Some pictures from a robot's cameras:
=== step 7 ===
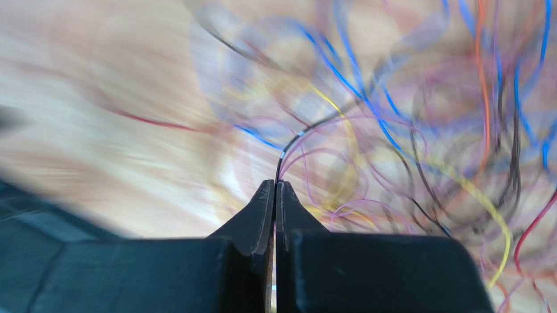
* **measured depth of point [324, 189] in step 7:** 24 centimetres
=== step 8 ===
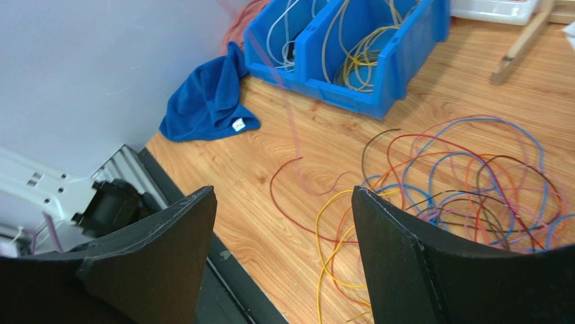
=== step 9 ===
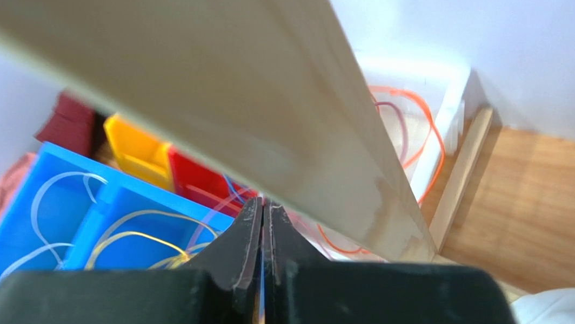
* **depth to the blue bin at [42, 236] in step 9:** 40 centimetres
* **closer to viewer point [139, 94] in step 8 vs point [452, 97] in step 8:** Point [452, 97] in step 8
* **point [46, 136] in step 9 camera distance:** 49 centimetres
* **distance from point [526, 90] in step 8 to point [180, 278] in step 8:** 48 centimetres
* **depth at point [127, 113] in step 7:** 27 centimetres
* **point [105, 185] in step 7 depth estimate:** 28 centimetres
